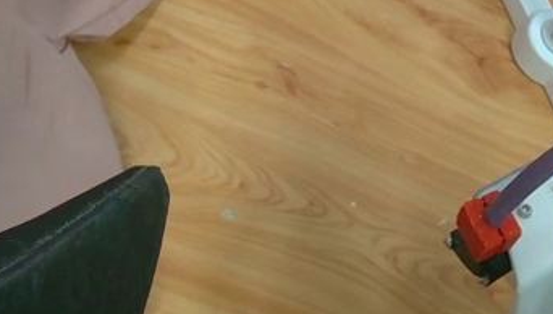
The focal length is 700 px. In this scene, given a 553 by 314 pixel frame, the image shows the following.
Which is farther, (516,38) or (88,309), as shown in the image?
(516,38)

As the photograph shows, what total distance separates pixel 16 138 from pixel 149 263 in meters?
0.252

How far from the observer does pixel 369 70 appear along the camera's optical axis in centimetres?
50.7

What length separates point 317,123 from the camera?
481mm

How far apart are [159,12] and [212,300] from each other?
7.80 inches

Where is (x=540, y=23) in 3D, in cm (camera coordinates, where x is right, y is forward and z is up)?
(20.7, 52.1, 10.4)

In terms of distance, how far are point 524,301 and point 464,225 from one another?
0.113 ft

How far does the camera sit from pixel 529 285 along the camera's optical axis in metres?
0.245

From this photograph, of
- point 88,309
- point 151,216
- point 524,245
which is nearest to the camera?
point 88,309

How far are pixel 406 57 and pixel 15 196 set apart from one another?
0.944 feet

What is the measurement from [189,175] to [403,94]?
166mm

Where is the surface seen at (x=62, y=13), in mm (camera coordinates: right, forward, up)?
(-120, 409, 82)

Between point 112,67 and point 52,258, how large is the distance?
1.231 feet

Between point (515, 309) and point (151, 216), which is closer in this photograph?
point (151, 216)

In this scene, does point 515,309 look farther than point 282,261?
No

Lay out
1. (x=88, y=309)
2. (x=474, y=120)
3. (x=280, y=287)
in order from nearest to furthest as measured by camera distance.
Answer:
(x=88, y=309) → (x=280, y=287) → (x=474, y=120)

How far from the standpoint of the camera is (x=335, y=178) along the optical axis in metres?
0.470

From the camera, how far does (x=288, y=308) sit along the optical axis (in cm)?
43.3

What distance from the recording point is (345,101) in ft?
1.615

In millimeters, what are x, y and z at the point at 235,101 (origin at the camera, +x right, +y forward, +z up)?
(-26, 475, 38)

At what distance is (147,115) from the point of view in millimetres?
459

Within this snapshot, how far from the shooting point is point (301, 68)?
49.5cm

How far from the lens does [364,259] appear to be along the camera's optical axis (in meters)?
0.454
